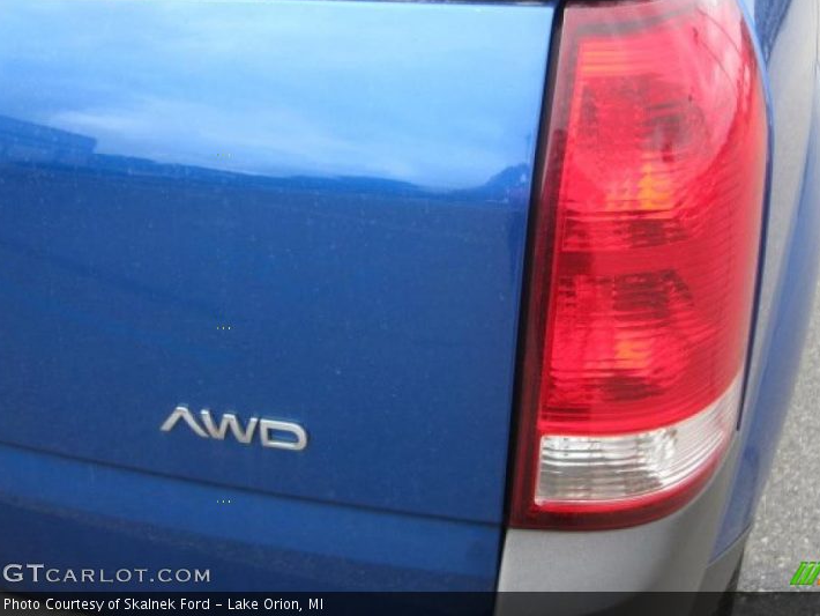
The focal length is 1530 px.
Prompt: Estimate how far from the lens the chrome awd badge at pixel [240, 433] is.
Response: approx. 1.34 meters

Prompt: does the camera sit more than 1 meter from the red tail light lens at pixel [641, 258]
True or false?
Response: true

Prompt: Give an estimate of the distance between the red tail light lens at pixel [641, 258] and the chrome awd badge at pixel [240, 433].
Response: approx. 0.39 meters

Prompt: From the camera, how far is the spot at [393, 466]?
Response: approx. 1.32 meters

